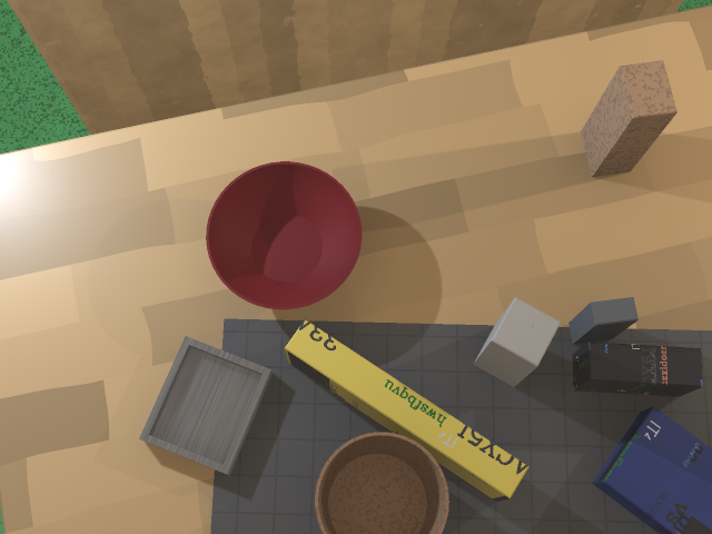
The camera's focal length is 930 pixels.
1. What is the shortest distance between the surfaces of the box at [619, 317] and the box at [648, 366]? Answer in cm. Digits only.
0.7
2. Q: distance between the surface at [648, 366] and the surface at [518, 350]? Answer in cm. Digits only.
9.2
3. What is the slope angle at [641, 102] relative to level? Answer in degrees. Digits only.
0
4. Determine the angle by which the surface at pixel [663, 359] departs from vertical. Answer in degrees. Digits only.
90
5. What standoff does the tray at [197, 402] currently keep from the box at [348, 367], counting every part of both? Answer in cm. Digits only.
1.2
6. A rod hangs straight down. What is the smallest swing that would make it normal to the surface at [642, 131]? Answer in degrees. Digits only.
90
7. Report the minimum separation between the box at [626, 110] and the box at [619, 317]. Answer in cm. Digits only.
10.1
